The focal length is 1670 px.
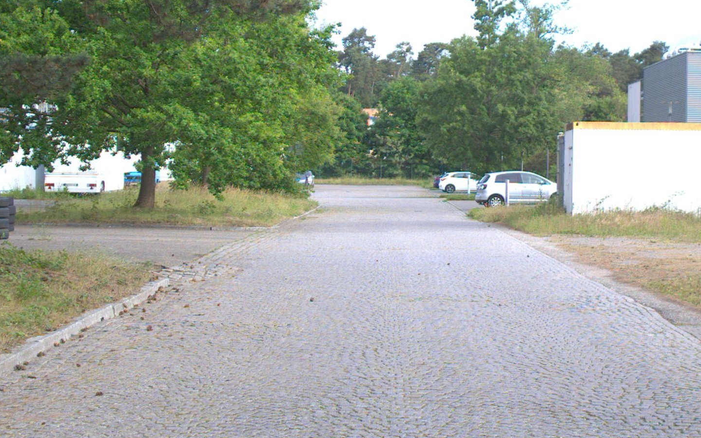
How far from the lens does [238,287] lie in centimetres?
2239

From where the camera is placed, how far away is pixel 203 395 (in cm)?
1150

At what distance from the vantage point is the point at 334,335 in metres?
15.5

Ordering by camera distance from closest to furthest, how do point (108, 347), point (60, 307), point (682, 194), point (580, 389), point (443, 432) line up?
point (443, 432), point (580, 389), point (108, 347), point (60, 307), point (682, 194)

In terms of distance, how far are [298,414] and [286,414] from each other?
8cm

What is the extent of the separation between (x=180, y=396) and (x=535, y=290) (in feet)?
34.9

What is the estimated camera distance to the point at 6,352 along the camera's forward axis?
43.2 ft

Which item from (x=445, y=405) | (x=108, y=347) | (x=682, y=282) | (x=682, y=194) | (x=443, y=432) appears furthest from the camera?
(x=682, y=194)

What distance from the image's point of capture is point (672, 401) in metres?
11.4

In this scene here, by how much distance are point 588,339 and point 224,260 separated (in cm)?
1361

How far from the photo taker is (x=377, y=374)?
12607 millimetres

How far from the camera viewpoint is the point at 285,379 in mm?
12294

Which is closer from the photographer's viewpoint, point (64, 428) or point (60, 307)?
point (64, 428)

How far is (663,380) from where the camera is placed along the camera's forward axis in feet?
41.3

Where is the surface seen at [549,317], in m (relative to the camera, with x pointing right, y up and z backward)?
(2.12, -1.04, -17.75)

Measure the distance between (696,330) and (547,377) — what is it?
464cm

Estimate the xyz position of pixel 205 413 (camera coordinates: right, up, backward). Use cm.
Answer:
(-91, -122, -1054)

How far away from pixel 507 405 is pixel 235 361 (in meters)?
3.01

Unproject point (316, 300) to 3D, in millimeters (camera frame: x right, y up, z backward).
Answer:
(-406, -959, -19755)

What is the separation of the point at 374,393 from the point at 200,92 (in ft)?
102

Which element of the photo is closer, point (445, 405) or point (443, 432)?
point (443, 432)

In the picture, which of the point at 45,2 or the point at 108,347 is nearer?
the point at 108,347

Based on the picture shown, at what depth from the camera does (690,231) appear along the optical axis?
130 feet
